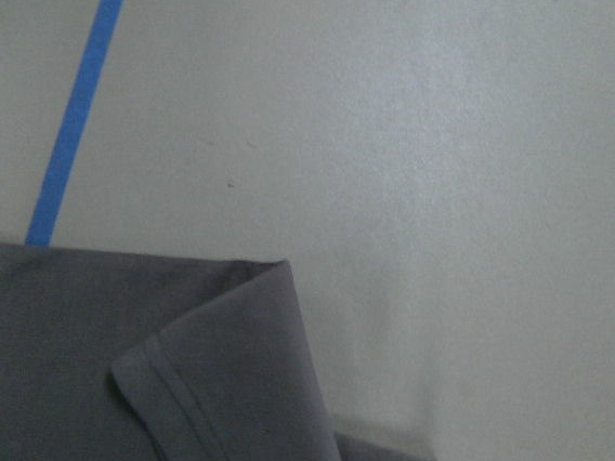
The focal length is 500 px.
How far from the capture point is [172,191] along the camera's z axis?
0.722 feet

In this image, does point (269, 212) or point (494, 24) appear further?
point (494, 24)

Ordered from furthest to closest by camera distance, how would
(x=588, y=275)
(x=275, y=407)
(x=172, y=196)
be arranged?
(x=588, y=275) → (x=172, y=196) → (x=275, y=407)

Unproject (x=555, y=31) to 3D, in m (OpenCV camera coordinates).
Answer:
(0.130, -0.104, 0.266)

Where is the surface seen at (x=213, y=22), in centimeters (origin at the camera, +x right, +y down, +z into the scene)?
(-4.5, -9.9, 23.9)

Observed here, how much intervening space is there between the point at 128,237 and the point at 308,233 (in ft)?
0.256

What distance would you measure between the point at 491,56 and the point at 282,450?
0.212m

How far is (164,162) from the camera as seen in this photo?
22.2 centimetres

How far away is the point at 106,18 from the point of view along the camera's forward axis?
0.231m

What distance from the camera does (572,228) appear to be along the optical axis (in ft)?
0.801

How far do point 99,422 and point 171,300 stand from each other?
0.179ft

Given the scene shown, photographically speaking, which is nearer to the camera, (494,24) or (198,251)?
(198,251)

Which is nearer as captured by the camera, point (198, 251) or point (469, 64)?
point (198, 251)

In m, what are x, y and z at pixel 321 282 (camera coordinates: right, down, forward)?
(0.006, 0.023, 0.221)

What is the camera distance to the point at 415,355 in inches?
8.68

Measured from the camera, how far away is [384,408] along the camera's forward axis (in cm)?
21.3

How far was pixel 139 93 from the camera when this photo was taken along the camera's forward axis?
8.92 inches

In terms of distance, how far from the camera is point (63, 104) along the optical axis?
0.221m

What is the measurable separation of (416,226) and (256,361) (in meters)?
0.095

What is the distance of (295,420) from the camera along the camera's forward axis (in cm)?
19.8

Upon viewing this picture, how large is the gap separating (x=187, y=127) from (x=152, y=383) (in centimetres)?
11.2

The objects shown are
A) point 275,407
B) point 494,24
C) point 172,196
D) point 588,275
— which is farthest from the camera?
point 494,24

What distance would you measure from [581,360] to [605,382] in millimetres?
15
